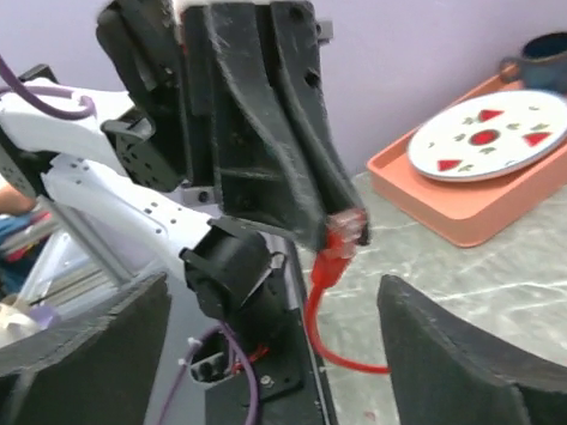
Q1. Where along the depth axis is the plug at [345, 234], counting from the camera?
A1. I'd estimate 17 cm.

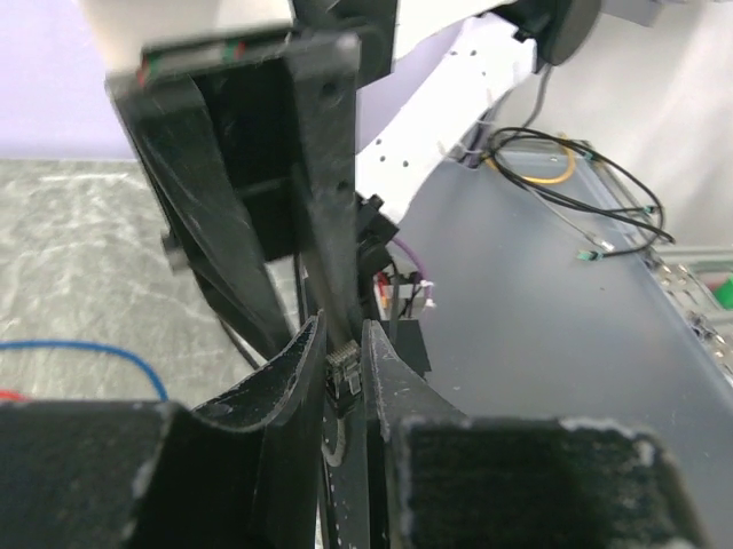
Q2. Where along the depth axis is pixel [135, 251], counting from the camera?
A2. I'd estimate 52 cm.

